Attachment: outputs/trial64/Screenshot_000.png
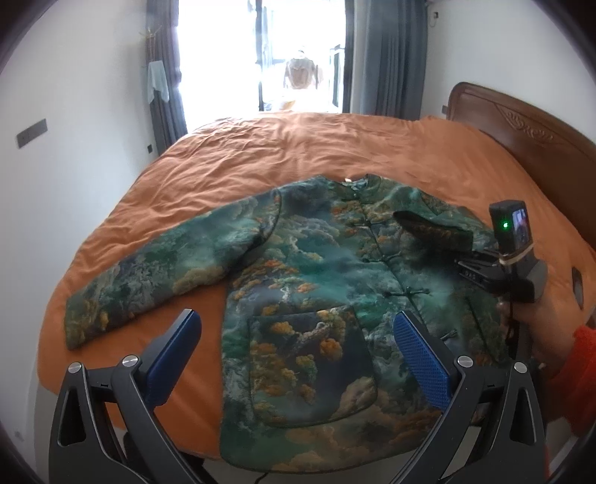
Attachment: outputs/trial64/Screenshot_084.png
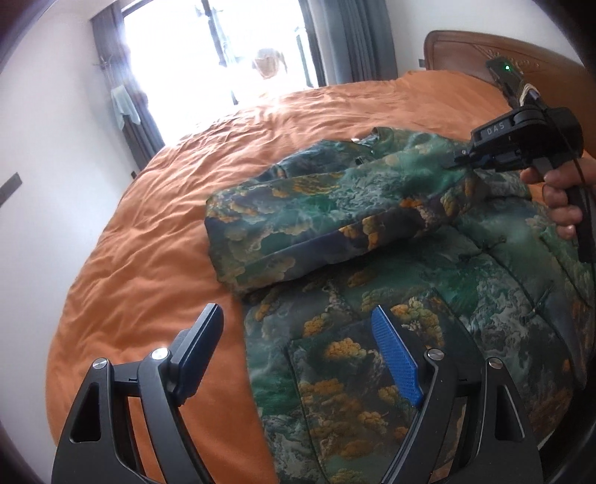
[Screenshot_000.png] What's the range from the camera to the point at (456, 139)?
roughly 1.021m
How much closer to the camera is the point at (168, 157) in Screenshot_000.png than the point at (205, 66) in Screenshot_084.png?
0.945m
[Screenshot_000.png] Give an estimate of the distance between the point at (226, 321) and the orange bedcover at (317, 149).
roughly 0.732m
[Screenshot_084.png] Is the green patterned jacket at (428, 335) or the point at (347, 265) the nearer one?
the green patterned jacket at (428, 335)
